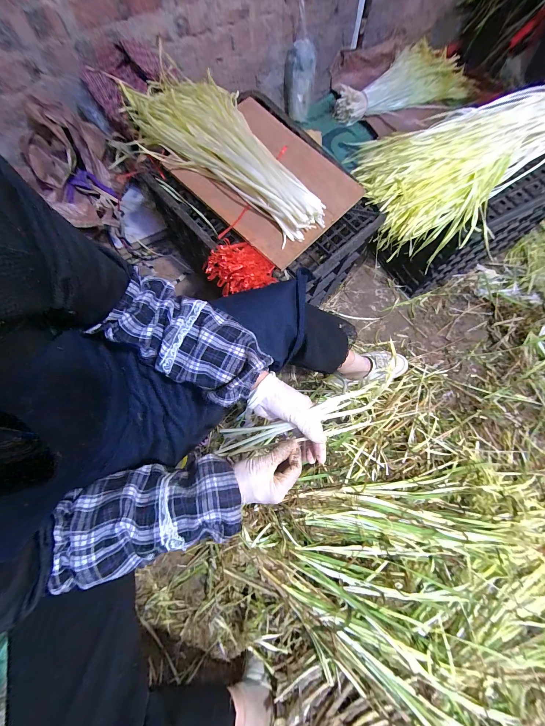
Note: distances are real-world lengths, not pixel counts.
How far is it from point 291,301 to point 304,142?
0.50 metres

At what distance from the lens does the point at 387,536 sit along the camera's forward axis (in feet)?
1.82

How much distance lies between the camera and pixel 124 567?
0.32m

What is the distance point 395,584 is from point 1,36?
1520 mm

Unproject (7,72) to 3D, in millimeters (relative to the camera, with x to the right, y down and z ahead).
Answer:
(-646, -710, 636)

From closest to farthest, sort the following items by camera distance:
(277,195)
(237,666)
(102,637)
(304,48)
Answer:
(102,637) → (277,195) → (237,666) → (304,48)

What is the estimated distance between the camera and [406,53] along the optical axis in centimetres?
110.3

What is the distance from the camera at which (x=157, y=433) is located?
0.44 metres

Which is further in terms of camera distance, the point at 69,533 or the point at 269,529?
the point at 269,529

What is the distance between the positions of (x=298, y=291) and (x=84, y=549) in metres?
0.44

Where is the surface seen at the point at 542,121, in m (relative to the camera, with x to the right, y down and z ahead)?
(0.652, -0.584, 0.628)

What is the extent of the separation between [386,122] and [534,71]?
459 mm

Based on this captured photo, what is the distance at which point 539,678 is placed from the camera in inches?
19.96

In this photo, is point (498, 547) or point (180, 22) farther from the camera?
point (180, 22)

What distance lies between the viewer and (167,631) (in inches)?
24.10

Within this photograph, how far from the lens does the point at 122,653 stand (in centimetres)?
36.0

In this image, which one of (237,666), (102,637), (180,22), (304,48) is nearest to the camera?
(102,637)

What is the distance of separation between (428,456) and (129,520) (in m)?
0.69

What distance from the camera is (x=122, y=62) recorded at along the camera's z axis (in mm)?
712

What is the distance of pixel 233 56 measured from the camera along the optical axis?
90.0 centimetres

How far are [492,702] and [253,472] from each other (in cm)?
67.2

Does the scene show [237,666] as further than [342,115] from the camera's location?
No

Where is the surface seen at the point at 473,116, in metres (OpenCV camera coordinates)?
(0.478, -0.586, 0.619)
